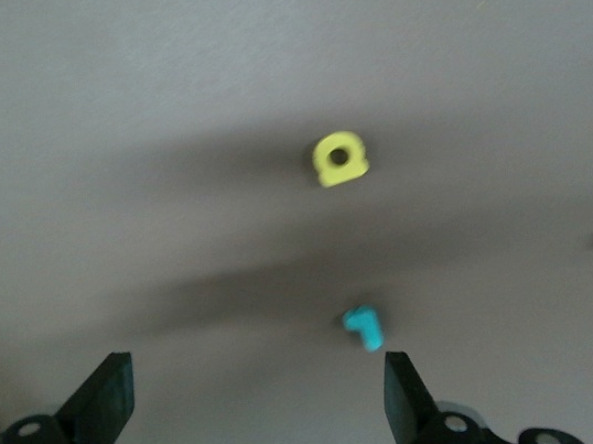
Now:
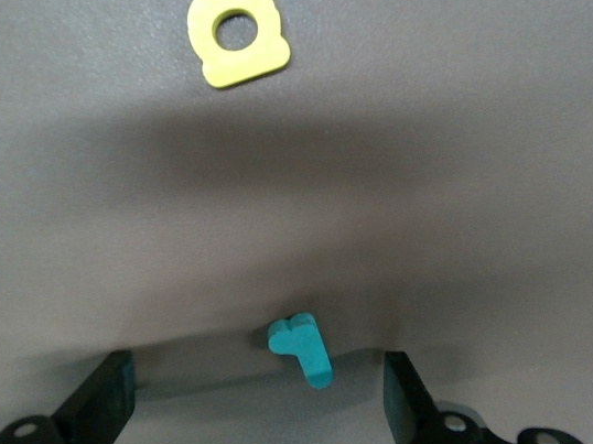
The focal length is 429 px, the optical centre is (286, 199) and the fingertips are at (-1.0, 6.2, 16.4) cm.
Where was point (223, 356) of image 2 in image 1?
[316, 330]
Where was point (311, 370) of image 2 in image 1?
[370, 340]
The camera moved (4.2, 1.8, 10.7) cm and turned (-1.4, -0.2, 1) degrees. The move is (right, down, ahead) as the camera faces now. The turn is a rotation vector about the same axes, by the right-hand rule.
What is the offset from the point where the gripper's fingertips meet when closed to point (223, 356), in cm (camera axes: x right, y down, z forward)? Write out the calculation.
In image 1: (316, 330)
Lens distortion: small
Without the rotation = (316, 330) rotated by (1.4, 0.2, -1) degrees = (319, 318)
Parallax in x = 319 - 223 = 96 px
Pixels from centre = 319 - 286 = 33 px
Depth = (focal length * move right - pixels from centre * move ahead) / parallax = (429 * 4.2 - 33 * 10.7) / 96 = (1801.8 - 353.1) / 96 = 1448.7 / 96 = 15.1 cm
Right of the camera = (x - centre x) * depth / focal length = (223 - 286) * 15.1 / 429 = -2.2 cm
Down from the camera = (y - centre y) * depth / focal length = (356 - 199) * 15.1 / 429 = 5.5 cm
Offset = (right, down, depth) - fingertips = (-2.2, 5.5, 15.1) - (-1.0, 6.2, 16.4) = (-1.2, -0.7, -1.3) cm
Is that point where the fingertips would close? yes
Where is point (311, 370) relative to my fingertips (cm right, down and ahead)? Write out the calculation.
In image 1: (370, 340)
Lens distortion: small
Without the rotation = (370, 340) rotated by (1.4, 0.2, -1) degrees = (373, 327)
Parallax in x = 373 - 311 = 62 px
Pixels from centre = 373 - 286 = 87 px
Depth = (focal length * move right - pixels from centre * move ahead) / parallax = (429 * 4.2 - 87 * 10.7) / 62 = (1801.8 - 930.9) / 62 = 870.9 / 62 = 14.0 cm
Right of the camera = (x - centre x) * depth / focal length = (311 - 286) * 14.0 / 429 = 0.8 cm
Down from the camera = (y - centre y) * depth / focal length = (370 - 199) * 14.0 / 429 = 5.6 cm
Offset = (right, down, depth) - fingertips = (0.8, 5.6, 14.0) - (-1.0, 6.2, 16.4) = (1.8, -0.6, -2.4) cm
Is that point where the fingertips would close? yes
